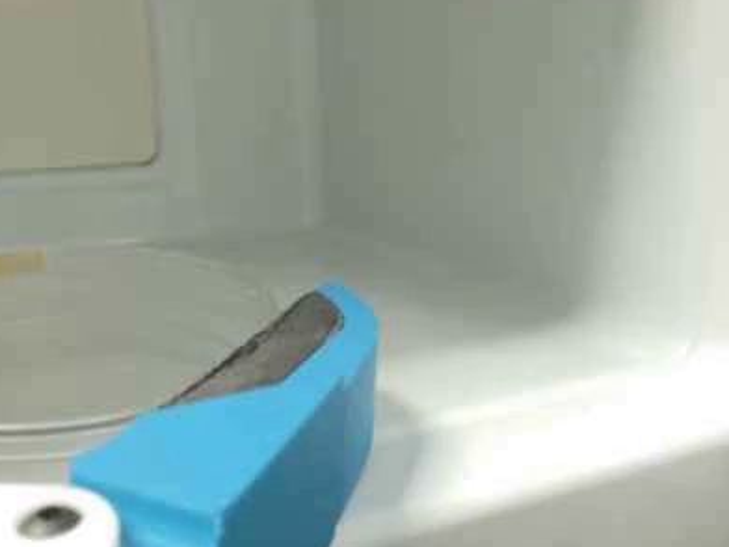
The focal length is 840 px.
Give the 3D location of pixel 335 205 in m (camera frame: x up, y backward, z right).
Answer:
(0.031, -0.376, -0.013)

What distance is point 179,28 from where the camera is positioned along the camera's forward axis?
345 millimetres

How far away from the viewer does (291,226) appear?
0.381 metres

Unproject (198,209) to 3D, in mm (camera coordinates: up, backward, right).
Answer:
(28, -364, -73)

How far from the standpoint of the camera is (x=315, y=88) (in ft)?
1.223

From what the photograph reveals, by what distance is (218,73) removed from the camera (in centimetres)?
35.4

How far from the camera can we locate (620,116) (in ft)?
0.715

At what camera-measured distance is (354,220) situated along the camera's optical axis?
362 mm

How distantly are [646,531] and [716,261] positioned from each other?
65 mm

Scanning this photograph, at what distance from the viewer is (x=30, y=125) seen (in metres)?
0.328

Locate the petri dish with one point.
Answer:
[54,339]

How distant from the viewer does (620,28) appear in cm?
21.4
